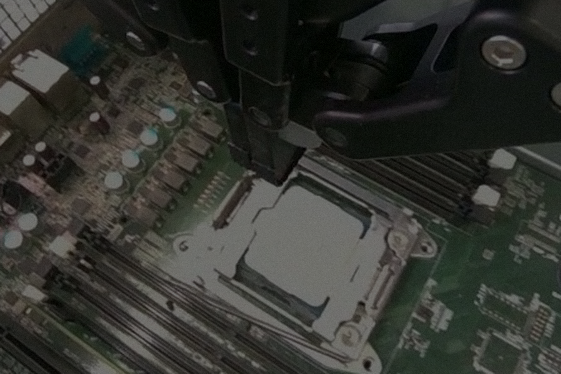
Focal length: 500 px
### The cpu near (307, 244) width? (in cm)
4.6 cm.

